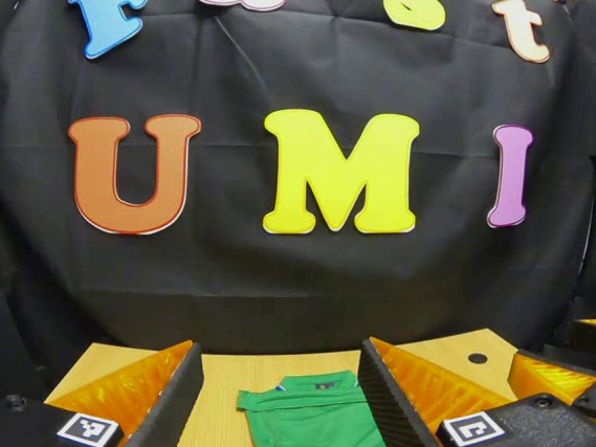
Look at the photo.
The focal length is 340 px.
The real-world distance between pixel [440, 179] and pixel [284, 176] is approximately 0.355 meters.
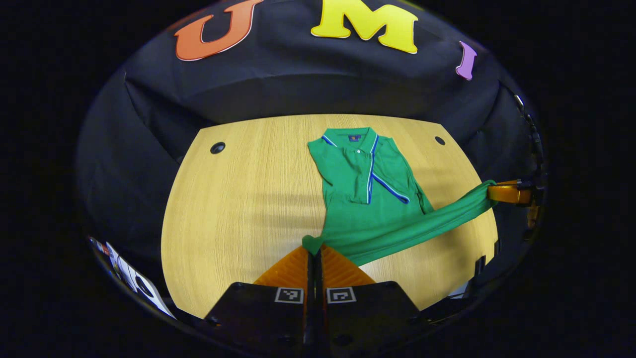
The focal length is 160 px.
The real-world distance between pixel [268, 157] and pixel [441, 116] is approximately 0.743 meters.
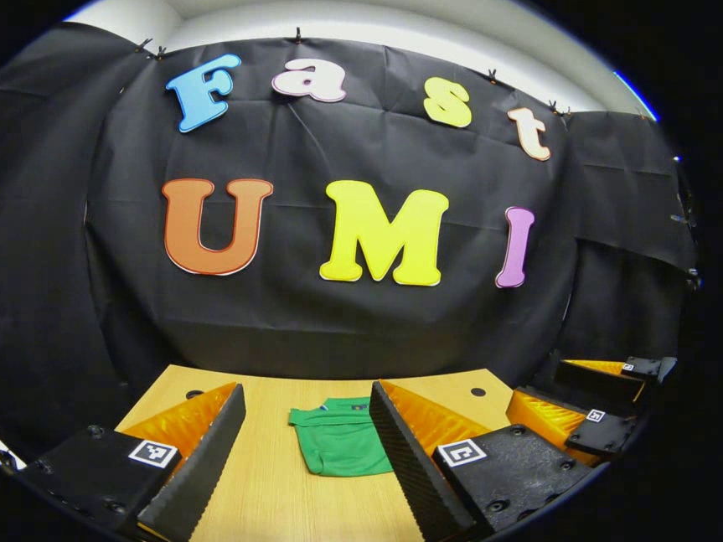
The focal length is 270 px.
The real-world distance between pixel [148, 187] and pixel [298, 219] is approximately 0.422 meters.
